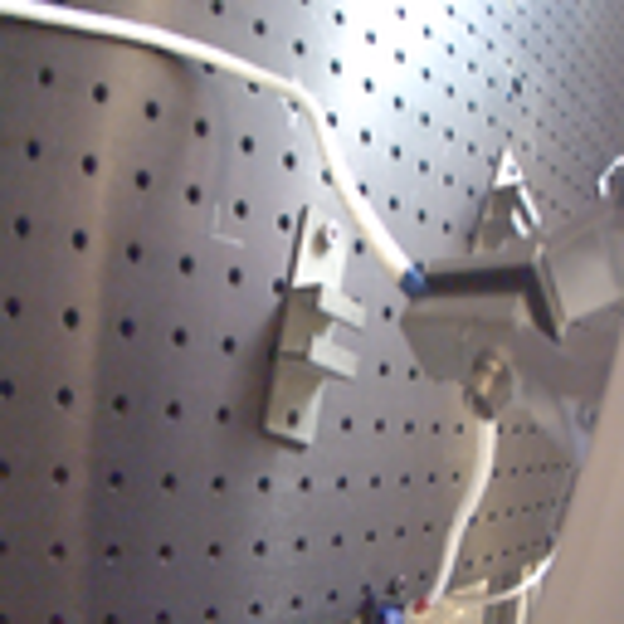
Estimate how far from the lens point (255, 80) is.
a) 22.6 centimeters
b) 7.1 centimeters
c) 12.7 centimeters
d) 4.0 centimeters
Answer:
a)
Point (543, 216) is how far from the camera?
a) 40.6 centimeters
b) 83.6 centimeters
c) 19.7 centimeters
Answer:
a)
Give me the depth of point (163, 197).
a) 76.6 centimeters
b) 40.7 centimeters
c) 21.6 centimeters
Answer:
c)
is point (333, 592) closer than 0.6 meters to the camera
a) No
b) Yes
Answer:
b)
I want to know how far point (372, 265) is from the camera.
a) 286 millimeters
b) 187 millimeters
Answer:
a)
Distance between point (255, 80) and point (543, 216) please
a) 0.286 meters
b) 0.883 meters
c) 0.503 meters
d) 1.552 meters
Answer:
a)
